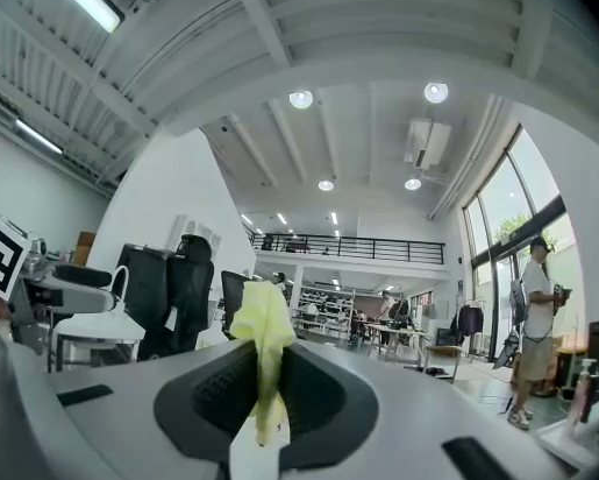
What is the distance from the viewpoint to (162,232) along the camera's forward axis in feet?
6.55

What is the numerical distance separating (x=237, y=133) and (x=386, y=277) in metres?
6.84

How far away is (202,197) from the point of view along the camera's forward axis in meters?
2.86

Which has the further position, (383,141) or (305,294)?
(305,294)

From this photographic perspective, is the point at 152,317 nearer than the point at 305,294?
Yes

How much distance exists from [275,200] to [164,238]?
17.303 feet

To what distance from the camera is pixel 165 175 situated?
180.8 cm

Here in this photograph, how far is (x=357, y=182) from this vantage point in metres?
6.43

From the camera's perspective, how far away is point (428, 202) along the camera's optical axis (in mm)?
5746

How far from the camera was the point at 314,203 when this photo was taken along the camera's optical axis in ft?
22.20

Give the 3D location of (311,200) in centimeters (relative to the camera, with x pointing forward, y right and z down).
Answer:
(679.9, 46.5, -151.1)

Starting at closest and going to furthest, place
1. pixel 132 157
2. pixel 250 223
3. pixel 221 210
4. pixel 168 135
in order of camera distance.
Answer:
pixel 168 135 → pixel 132 157 → pixel 221 210 → pixel 250 223

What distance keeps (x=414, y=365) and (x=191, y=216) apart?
3.64 metres

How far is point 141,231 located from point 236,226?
8.167ft

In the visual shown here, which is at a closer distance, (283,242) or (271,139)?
(271,139)

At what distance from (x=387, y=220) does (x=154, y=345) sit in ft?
22.57

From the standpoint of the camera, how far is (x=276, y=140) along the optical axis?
5300 mm

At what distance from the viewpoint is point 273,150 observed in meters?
5.68

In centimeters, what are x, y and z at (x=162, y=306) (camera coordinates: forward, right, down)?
(100.6, -100.7, 49.4)

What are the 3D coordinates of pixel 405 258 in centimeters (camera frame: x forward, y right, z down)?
(550.6, 353.6, 55.7)

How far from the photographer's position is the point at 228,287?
1.00 metres

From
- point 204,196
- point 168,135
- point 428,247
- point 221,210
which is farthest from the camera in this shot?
point 428,247

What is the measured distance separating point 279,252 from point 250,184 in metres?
3.15
